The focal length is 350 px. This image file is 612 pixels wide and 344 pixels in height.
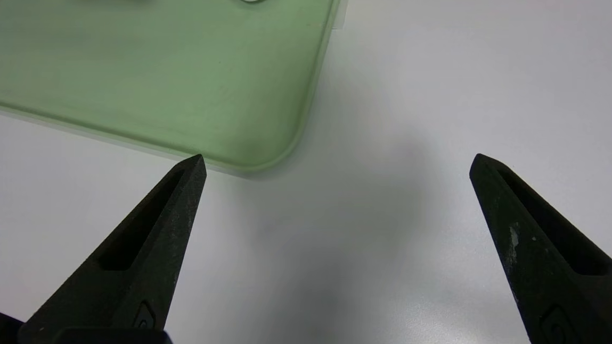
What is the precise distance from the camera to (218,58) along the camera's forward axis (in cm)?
24.4

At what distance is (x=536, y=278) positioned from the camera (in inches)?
3.05

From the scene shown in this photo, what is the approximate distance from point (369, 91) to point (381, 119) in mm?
21

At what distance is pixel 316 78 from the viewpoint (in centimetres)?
22.8

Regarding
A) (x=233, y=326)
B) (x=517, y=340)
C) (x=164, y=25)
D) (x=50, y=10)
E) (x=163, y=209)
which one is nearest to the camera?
(x=163, y=209)

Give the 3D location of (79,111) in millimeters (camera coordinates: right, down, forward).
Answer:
(-171, -45, 260)

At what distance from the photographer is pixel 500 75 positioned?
20.7 cm

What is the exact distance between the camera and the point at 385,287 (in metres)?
0.199

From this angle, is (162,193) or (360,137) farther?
(360,137)

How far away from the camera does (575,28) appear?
0.203 m

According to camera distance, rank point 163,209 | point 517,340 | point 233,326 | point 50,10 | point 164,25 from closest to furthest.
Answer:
point 163,209
point 517,340
point 233,326
point 164,25
point 50,10

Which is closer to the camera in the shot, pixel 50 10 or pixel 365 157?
pixel 365 157

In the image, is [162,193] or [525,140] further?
[525,140]

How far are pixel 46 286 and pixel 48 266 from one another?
1.4cm

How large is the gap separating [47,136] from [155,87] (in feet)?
0.318

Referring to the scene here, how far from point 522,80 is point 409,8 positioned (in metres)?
0.083

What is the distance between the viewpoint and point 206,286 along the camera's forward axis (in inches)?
8.68

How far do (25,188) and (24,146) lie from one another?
3.4 centimetres

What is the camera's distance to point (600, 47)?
0.651ft

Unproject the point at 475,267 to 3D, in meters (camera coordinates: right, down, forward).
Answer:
(0.095, 0.054, 0.191)

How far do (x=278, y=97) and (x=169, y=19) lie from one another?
0.355 feet

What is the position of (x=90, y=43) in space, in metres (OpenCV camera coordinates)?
(-0.167, -0.100, 0.269)

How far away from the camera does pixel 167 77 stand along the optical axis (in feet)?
0.820
